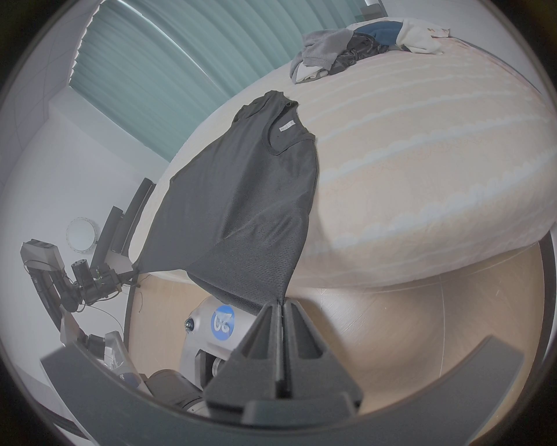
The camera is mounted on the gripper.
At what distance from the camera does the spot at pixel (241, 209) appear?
22.1 centimetres
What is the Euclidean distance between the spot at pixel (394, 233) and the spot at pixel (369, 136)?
12.0 centimetres
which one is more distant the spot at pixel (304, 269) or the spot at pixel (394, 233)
the spot at pixel (304, 269)
